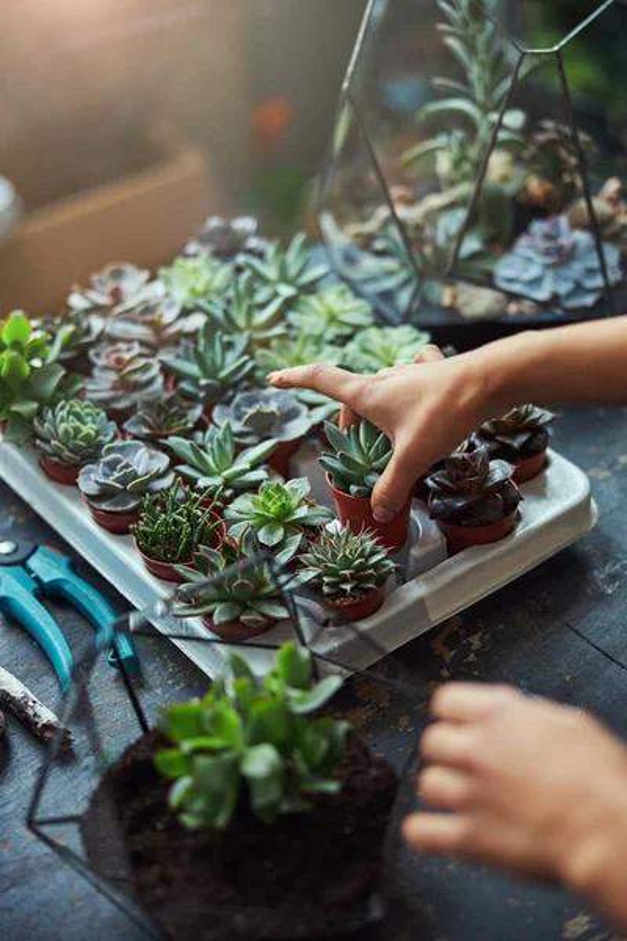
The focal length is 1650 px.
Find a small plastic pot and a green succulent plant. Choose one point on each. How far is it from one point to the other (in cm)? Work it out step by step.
Small plastic pot: at (477, 534), depth ≈ 108.9 cm
Green succulent plant: at (253, 744), depth ≈ 85.5 cm
Offset in the image plane ≈ 17.2 cm
Depth offset = 108.9 − 85.5 = 23.4 cm
Straight-line distance = √(offset in the image plane² + depth offset²) = √(17.2² + 23.4²) = 29.0 cm
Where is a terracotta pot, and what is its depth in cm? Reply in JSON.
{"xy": [367, 521], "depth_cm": 107.4}
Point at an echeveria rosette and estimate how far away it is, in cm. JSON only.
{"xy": [557, 265], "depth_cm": 132.2}
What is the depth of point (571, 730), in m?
0.807
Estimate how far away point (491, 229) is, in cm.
137.6
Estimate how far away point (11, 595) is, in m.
1.118
